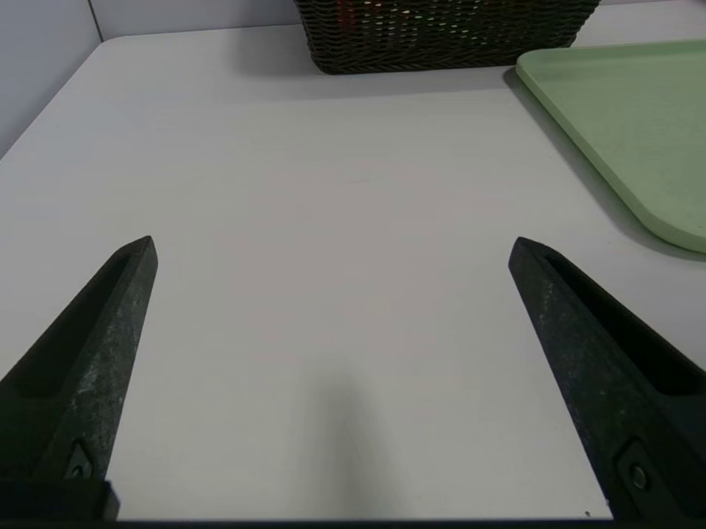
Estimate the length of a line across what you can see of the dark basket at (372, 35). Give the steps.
True size ≈ 23.9 cm
Edges: (307, 36), (575, 36)
Apparent size = 575 - 307 = 268 px
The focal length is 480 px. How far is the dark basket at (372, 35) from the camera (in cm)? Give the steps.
Depth = focal length * true size / apparent size = 480 * 23.9 / 268 = 42.8 cm
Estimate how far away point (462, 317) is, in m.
0.23
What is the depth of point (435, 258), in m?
0.26
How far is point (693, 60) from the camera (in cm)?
40.7
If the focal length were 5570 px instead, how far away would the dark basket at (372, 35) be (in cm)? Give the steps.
Depth = focal length * true size / apparent size = 5570 * 23.9 / 268 = 496.7 cm
